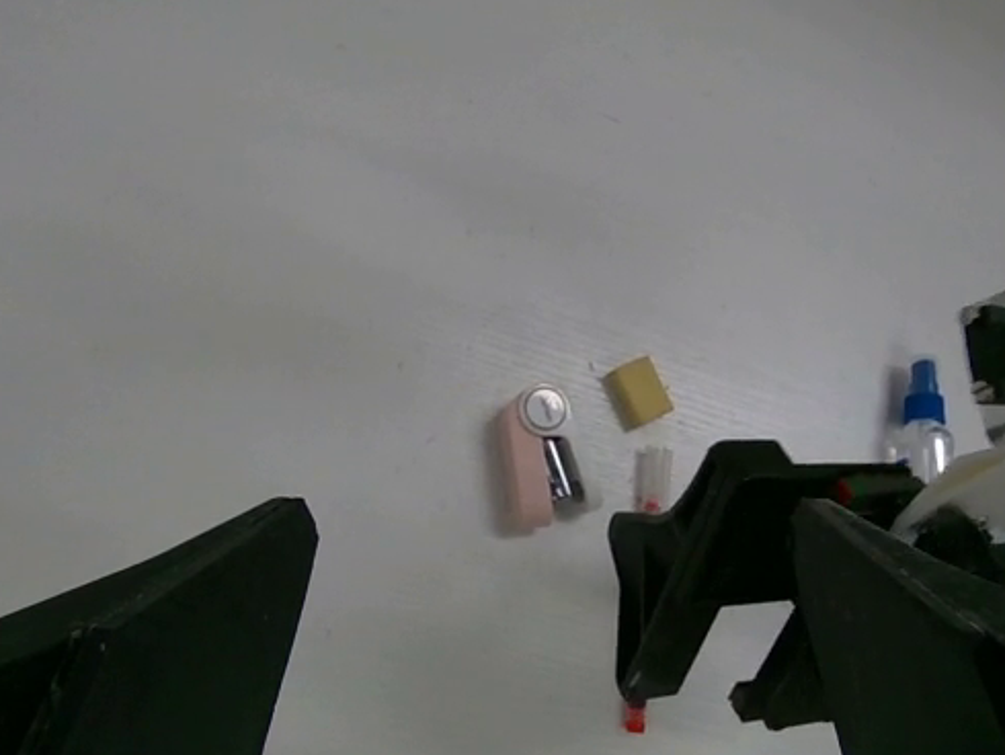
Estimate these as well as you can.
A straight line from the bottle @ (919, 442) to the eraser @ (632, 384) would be 173 mm long.
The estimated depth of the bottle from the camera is 452 mm.
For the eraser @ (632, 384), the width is 27 mm.
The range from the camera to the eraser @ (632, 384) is 411 mm.
